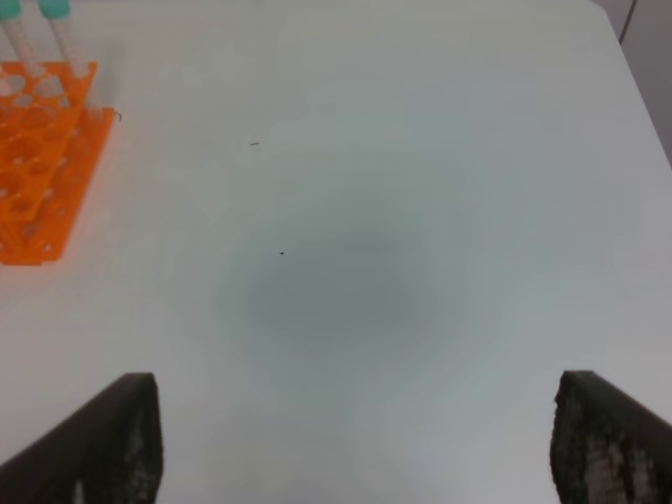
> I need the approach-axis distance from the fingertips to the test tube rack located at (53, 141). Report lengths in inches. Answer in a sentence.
The gripper's remaining advance to be level with the test tube rack located at (53, 141) is 14.4 inches.
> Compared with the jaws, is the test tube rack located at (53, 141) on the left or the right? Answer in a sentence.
For alignment with the test tube rack located at (53, 141), the direction of travel is left.
